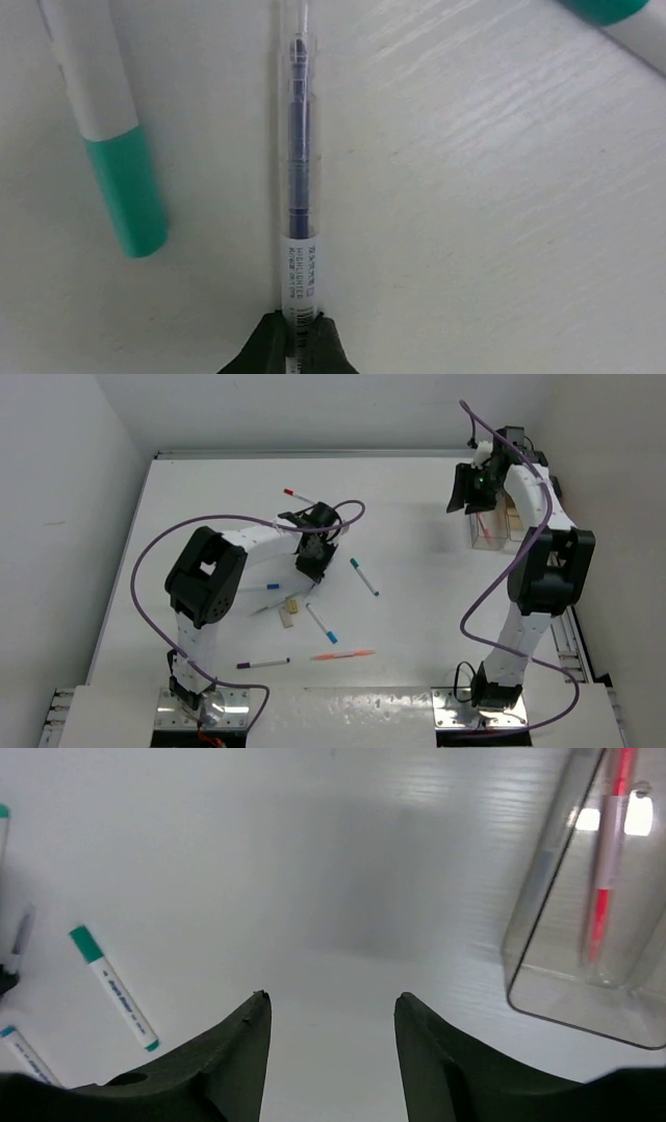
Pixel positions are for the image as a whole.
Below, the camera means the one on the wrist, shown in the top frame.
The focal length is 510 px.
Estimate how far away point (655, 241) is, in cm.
14.6
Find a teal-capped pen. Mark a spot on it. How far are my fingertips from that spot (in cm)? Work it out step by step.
Where the fingertips would meet: at (296, 327), depth ~ 14.9 cm
Teal-capped pen: at (114, 147), depth ~ 11.1 cm
Forward = object depth - fingertip depth = 11.1 - 14.9 = -3.8 cm
Right of the fingertips ~ -3.8 cm
Down from the fingertips ~ -4.4 cm
Distance = sqrt(forward**2 + right**2 + down**2) = sqrt((-3.8)**2 + (-3.8)**2 + (-4.4)**2) = 6.9 cm
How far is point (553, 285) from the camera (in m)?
0.151
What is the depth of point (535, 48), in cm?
11.4
